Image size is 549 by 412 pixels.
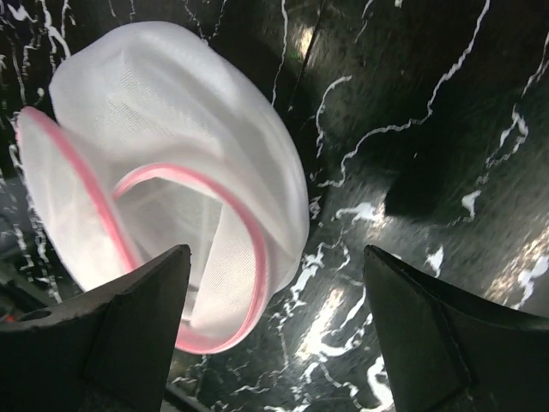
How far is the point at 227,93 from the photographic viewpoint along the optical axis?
0.14 meters

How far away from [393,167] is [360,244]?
0.150ft

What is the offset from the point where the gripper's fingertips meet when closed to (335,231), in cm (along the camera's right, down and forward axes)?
(3.3, -0.8, 3.2)

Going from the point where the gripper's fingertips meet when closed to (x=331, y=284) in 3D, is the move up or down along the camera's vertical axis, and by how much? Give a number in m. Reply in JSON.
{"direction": "down", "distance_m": 0.025}

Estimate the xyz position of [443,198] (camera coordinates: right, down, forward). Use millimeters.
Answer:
(74, -5, 150)

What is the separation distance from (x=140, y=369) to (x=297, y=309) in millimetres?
135

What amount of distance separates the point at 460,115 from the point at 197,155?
11.3cm

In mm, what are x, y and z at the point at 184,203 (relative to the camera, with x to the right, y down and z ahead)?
(-62, -4, 220)

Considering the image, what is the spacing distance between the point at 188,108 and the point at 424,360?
126 millimetres

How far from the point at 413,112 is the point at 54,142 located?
18.3 cm

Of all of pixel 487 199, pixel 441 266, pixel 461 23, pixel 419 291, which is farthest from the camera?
pixel 441 266

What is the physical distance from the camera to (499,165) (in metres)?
0.14

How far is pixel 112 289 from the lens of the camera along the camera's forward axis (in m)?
0.10

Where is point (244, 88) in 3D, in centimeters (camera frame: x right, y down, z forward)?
(-1.4, -5.0, 13.9)

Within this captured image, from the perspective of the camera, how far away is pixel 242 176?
0.15 metres

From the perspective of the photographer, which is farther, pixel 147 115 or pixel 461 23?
pixel 147 115

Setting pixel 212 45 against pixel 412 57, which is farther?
pixel 212 45

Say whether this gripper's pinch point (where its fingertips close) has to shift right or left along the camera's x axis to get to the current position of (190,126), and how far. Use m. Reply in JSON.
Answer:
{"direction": "left", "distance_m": 0.037}

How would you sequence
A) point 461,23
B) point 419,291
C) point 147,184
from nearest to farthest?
point 419,291 → point 461,23 → point 147,184

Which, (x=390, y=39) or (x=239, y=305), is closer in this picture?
(x=390, y=39)

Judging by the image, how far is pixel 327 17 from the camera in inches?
5.43

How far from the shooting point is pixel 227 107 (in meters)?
0.14

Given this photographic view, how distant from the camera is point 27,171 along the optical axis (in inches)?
8.20

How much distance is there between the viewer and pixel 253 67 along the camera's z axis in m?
0.16

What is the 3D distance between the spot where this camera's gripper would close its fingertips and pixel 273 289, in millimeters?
26

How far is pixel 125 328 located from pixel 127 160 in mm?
116

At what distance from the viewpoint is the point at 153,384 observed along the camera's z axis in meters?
0.11
